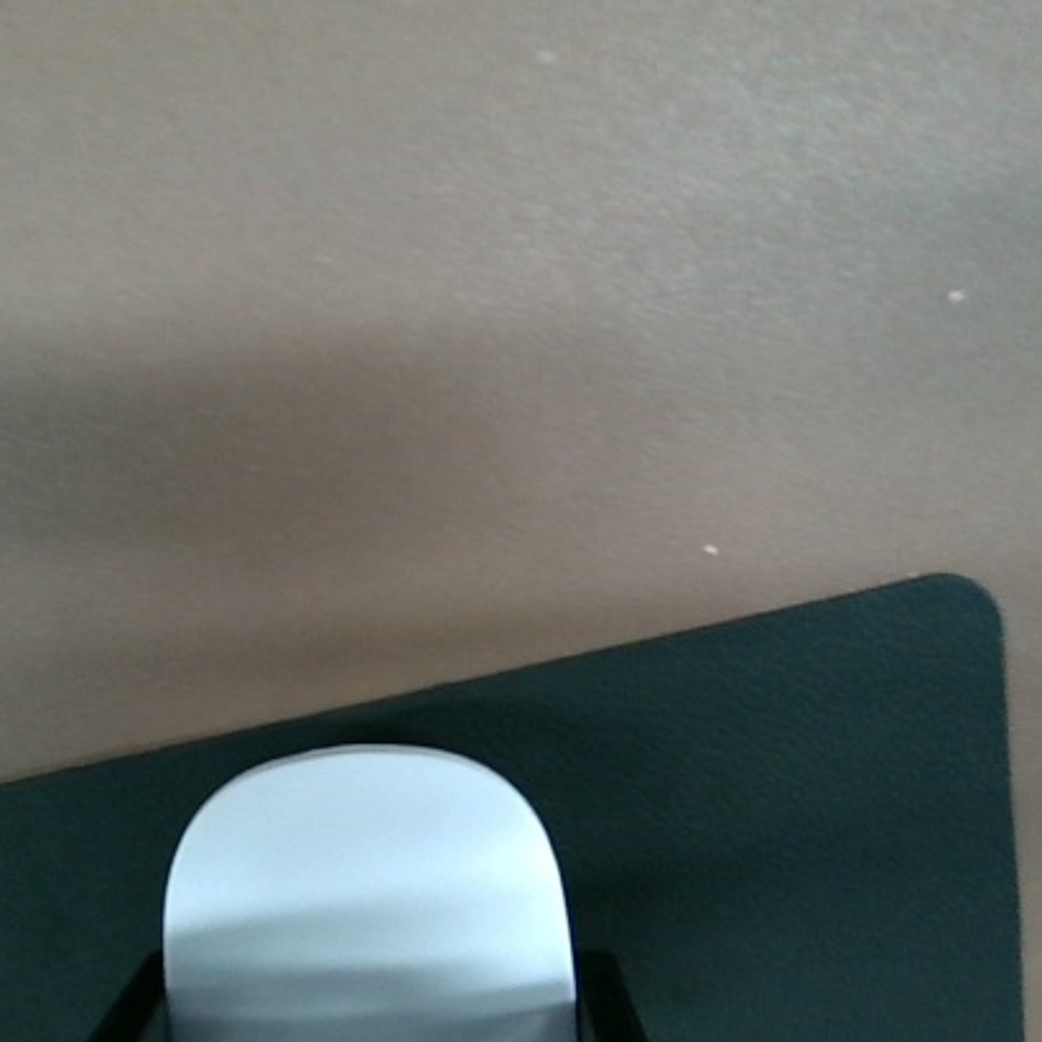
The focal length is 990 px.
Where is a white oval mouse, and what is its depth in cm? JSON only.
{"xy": [368, 943], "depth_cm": 14.2}
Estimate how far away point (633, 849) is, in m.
0.170
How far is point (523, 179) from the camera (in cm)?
13.8
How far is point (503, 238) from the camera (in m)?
0.140
